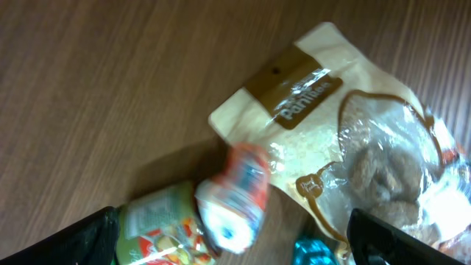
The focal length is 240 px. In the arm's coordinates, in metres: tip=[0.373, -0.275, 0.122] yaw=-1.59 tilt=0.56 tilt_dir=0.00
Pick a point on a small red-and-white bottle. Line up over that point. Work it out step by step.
Small red-and-white bottle: at (235, 192)
Spot straight below the gripper: (234, 196)
Offset right in the picture ~ 0.002 m
Offset up in the picture ~ 0.003 m
Picture right, in the arm's axes = (cos(yaw), sin(yaw)) = (cos(-1.59), sin(-1.59)) = (-0.019, -1.000)
Picture up, in the arm's axes = (-sin(yaw), cos(yaw)) = (1.000, -0.019)
Move = offset right * picture right + offset up * picture up = 0.002 * (-0.019, -1.000) + 0.003 * (1.000, -0.019) = (0.003, -0.002) m
Goal = tip + move = (0.373, -0.275) + (0.003, -0.002) = (0.376, -0.277) m
Length of the move = sqrt(0.003**2 + (-0.002)**2) = 0.004 m
Already lined up (within 0.02 m)? 0.004 < 0.02, so yes
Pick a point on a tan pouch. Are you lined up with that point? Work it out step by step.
Tan pouch: at (353, 148)
Spot straight below the gripper: (234, 196)
Offset right in the picture ~ 0.100 m
Offset up in the picture ~ 0.036 m
Picture right, in the arm's axes = (cos(yaw), sin(yaw)) = (cos(-1.59), sin(-1.59)) = (-0.019, -1.000)
Picture up, in the arm's axes = (-sin(yaw), cos(yaw)) = (1.000, -0.019)
Move = offset right * picture right + offset up * picture up = 0.100 * (-0.019, -1.000) + 0.036 * (1.000, -0.019) = (0.034, -0.101) m
Goal = tip + move = (0.373, -0.275) + (0.034, -0.101) = (0.407, -0.376) m
Length of the move = sqrt(0.034**2 + (-0.101)**2) = 0.107 m
Lined up (within 0.02 m)? 0.107 >= 0.02, so no
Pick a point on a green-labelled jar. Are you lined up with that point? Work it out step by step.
Green-labelled jar: at (158, 228)
Spot straight below the gripper: (234, 196)
Offset right in the picture ~ -0.051 m
Offset up in the picture ~ -0.022 m
Picture right, in the arm's axes = (cos(yaw), sin(yaw)) = (cos(-1.59), sin(-1.59)) = (-0.019, -1.000)
Picture up, in the arm's axes = (-sin(yaw), cos(yaw)) = (1.000, -0.019)
Move = offset right * picture right + offset up * picture up = -0.051 * (-0.019, -1.000) + (-0.022) * (1.000, -0.019) = (-0.021, 0.051) m
Goal = tip + move = (0.373, -0.275) + (-0.021, 0.051) = (0.352, -0.224) m
Length of the move = sqrt((-0.021)**2 + 0.051**2) = 0.055 m
Lined up (within 0.02 m)? 0.055 >= 0.02, so no
